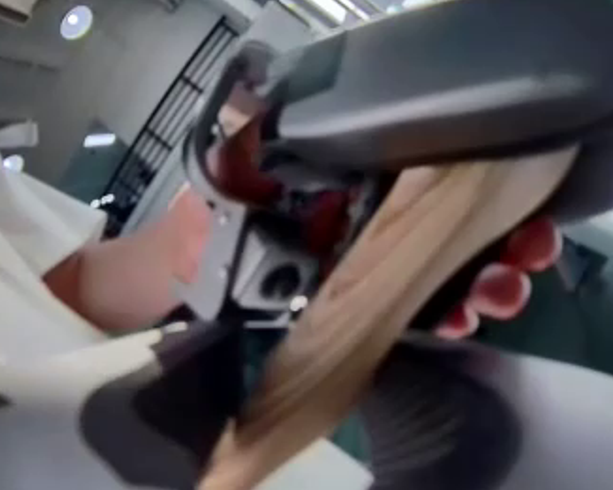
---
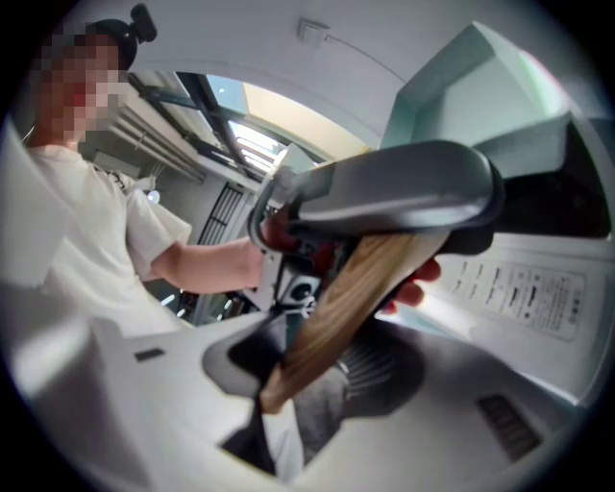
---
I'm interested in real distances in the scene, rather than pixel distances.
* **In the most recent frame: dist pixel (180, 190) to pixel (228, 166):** 2.94 m
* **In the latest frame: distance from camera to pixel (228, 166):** 3.72 m
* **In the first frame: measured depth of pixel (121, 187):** 5.49 m
